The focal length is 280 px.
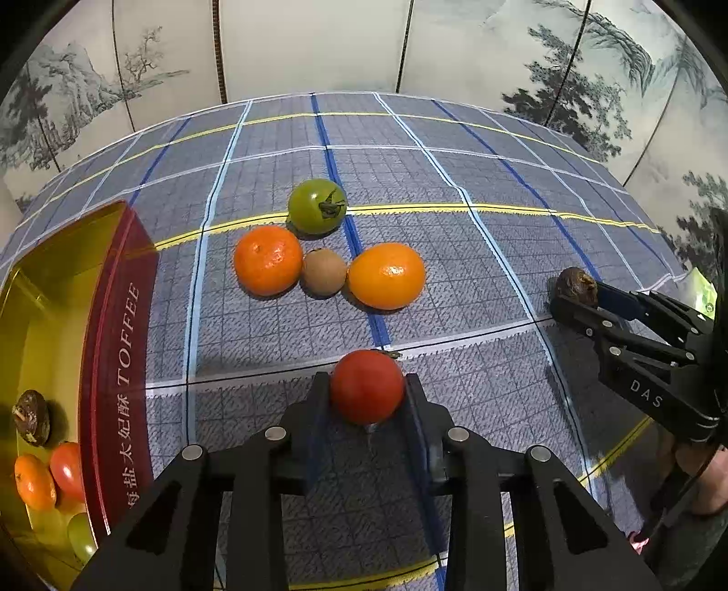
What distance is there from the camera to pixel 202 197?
0.633 ft

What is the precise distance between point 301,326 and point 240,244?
54 mm

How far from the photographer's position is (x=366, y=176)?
219 mm

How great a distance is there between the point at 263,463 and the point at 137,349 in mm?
110

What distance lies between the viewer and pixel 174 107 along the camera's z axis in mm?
552

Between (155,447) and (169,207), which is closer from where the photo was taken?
(155,447)

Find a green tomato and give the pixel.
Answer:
(317, 206)

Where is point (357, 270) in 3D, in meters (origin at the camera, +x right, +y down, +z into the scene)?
(-0.003, -0.018, 0.134)

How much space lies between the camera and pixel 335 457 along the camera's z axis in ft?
0.36

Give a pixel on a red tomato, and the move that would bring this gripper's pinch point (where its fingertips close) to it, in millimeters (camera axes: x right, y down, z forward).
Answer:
(366, 385), offset (1, -6, -30)

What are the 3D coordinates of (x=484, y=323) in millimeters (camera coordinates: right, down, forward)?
(70, 9, 153)

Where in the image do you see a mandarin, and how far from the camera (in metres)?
[267, 260], 0.131 metres

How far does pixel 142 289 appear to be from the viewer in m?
0.13

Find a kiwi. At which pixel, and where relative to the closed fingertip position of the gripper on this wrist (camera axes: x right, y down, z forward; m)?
[324, 272], offset (-0.020, -0.052, 0.006)

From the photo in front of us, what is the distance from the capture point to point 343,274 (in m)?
0.14

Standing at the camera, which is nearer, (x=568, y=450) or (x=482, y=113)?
(x=568, y=450)

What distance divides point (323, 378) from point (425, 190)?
0.18m

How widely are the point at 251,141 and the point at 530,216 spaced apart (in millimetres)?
297

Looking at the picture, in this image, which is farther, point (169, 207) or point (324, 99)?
point (324, 99)

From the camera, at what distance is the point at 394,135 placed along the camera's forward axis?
0.27 m

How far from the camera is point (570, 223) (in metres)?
0.23
